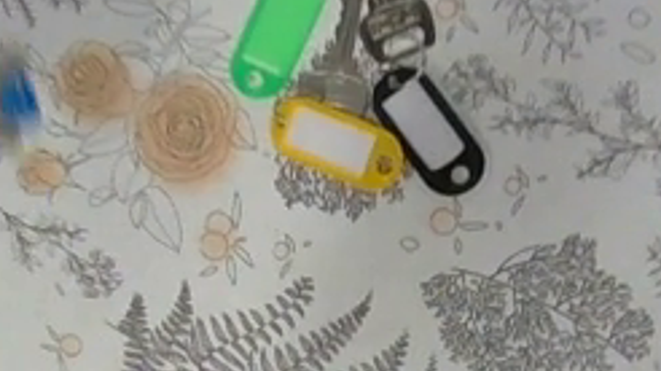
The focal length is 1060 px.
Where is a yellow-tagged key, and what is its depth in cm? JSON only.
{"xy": [321, 135], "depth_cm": 36.5}
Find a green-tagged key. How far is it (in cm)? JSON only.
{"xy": [280, 28], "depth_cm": 36.9}
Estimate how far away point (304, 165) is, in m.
0.370
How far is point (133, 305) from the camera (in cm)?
38.9
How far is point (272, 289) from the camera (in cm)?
37.6
